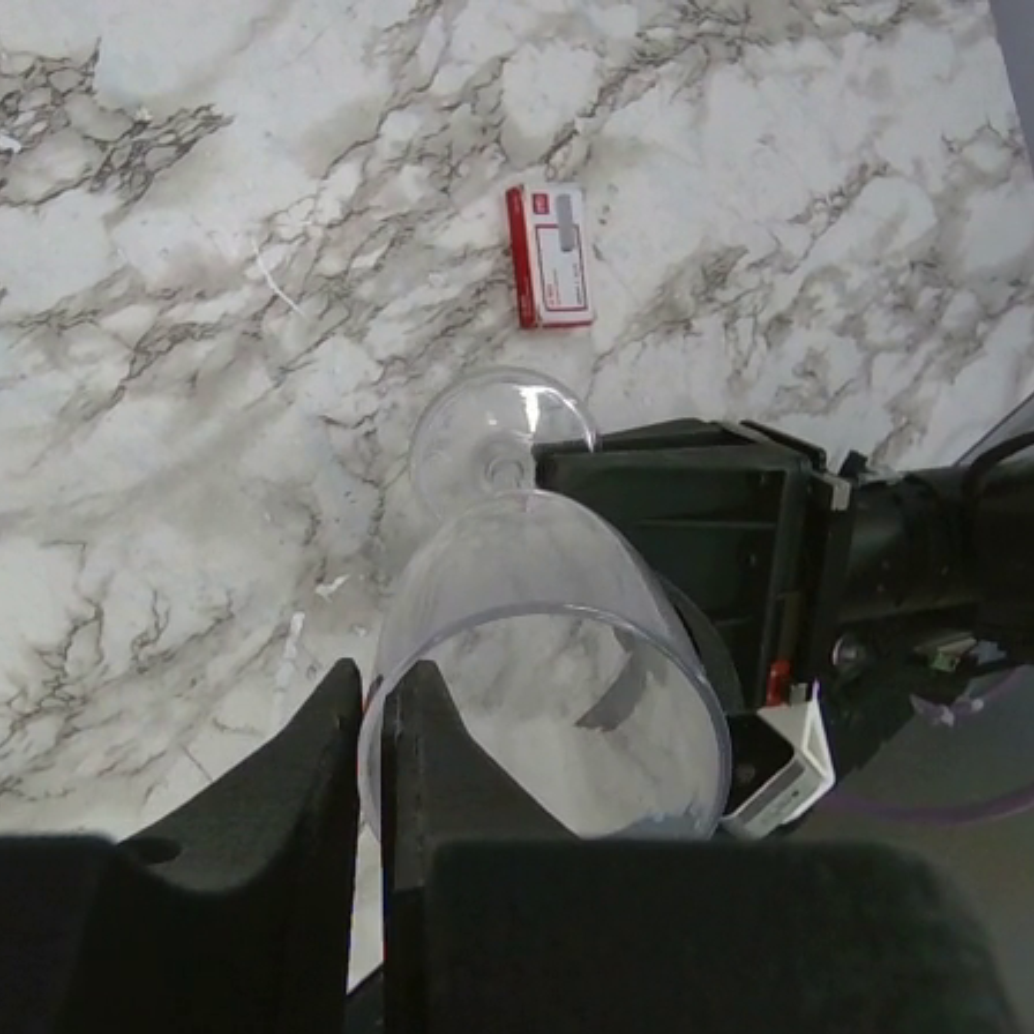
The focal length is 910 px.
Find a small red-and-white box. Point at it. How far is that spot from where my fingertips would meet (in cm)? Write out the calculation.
Where the fingertips would meet: pixel (379, 678), depth: about 14.9 cm
Small red-and-white box: pixel (545, 218), depth: about 44.7 cm
Forward = object depth - fingertip depth = 44.7 - 14.9 = 29.8 cm
Right of the fingertips: about 6.8 cm
Down from the fingertips: about -19.1 cm
Distance = sqrt(forward^2 + right^2 + down^2) = sqrt(29.8^2 + 6.8^2 + (-19.1)^2) = 36.0 cm
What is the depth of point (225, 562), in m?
0.40
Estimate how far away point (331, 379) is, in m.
0.42
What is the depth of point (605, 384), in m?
0.49
